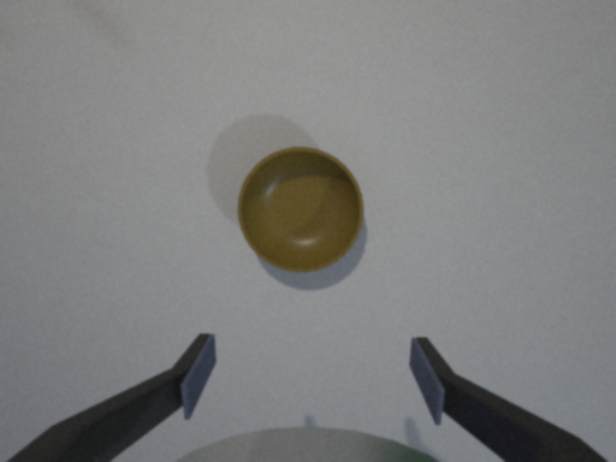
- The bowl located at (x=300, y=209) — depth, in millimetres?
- The bowl located at (x=300, y=209) sits about 273 mm away.
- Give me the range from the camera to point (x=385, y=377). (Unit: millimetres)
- 303 mm.
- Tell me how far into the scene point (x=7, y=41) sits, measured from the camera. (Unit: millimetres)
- Depth: 261 mm.
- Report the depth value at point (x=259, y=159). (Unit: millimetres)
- Its depth is about 271 mm.
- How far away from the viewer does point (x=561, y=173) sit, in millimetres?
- The depth is 264 mm.
